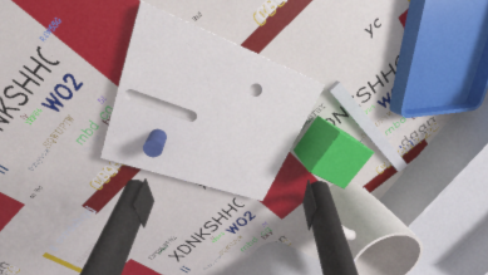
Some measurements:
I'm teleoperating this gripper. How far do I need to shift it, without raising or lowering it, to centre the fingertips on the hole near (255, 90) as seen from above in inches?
1.7 in

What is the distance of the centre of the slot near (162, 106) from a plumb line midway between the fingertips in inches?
1.9 in

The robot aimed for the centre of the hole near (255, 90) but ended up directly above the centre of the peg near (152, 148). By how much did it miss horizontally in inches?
4.0 in

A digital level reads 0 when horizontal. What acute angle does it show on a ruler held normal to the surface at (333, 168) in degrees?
90 degrees

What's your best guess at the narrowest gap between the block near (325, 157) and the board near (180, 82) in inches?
0.4 in

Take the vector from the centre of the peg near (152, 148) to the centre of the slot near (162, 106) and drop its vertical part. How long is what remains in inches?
1.2 in

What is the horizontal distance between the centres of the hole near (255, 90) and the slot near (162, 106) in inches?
3.4 in

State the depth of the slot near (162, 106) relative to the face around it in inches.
0.3 in

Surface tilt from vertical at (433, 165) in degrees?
0 degrees

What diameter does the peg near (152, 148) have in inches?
0.6 in

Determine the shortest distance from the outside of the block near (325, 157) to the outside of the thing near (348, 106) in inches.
0.5 in

